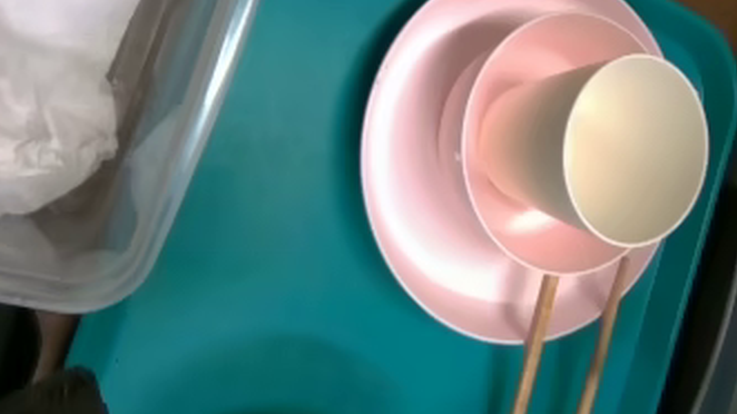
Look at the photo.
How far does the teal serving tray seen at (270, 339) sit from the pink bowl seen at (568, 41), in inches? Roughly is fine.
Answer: They're about 7 in apart.
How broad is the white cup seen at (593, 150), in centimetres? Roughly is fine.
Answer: Looks like 9 cm.
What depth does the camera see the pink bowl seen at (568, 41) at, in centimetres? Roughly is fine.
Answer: Close to 34 cm.
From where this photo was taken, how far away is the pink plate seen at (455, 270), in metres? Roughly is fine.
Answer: Estimated at 0.35 m.
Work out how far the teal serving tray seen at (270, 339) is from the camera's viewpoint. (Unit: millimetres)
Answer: 319 mm from the camera.
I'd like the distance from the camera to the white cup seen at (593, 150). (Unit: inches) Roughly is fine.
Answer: About 11 in from the camera.
